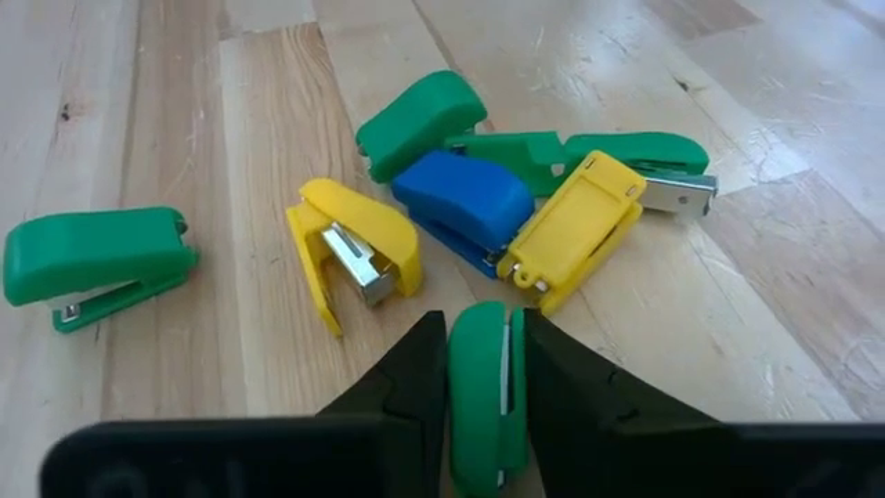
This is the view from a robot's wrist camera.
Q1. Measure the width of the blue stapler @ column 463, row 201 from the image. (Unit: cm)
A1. I'd estimate 2.5 cm.

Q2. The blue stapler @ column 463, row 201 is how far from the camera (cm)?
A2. That's 11.0 cm.

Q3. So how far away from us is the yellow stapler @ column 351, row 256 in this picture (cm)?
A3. That's 11.2 cm.

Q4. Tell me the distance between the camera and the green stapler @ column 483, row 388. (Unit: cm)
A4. About 8.7 cm from the camera.

